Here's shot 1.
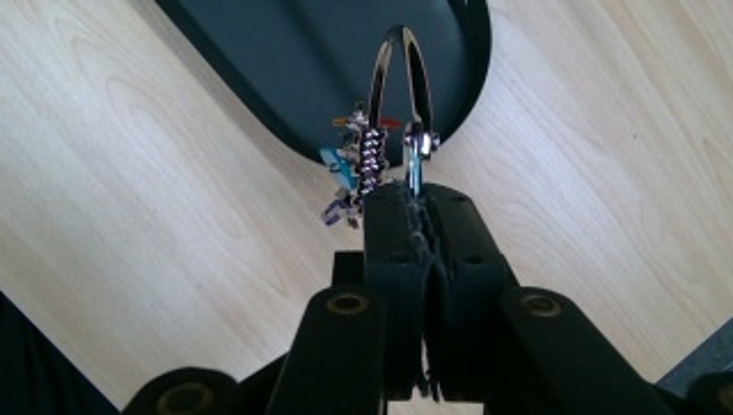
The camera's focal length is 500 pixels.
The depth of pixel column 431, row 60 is 13 inches.
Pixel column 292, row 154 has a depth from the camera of 13 inches.
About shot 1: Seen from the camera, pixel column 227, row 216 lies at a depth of 13 inches.
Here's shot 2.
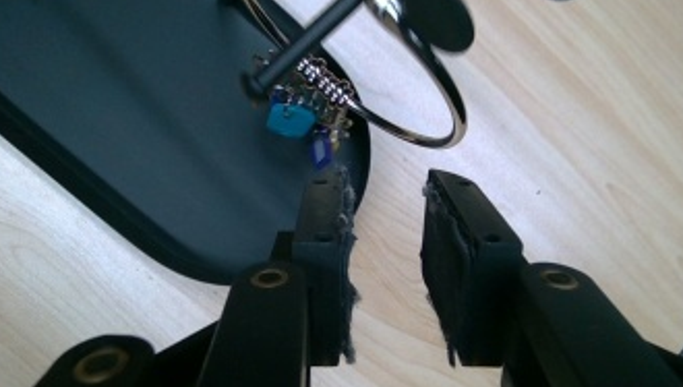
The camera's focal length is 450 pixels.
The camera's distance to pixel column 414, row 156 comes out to 12 inches.
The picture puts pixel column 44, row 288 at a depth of 11 inches.
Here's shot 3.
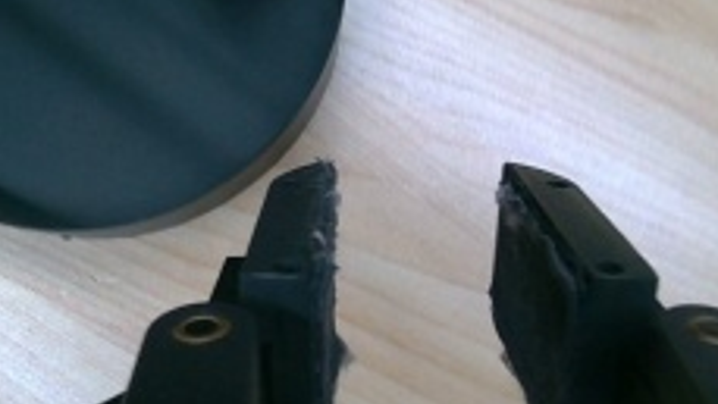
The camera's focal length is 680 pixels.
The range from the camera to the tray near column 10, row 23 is 8 inches.
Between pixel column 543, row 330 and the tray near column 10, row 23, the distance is 8 inches.
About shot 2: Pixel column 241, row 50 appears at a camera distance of 11 inches.
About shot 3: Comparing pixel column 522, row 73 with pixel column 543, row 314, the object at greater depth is pixel column 522, row 73.
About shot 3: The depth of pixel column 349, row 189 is 9 inches.
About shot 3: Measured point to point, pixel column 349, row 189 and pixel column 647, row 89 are 4 inches apart.
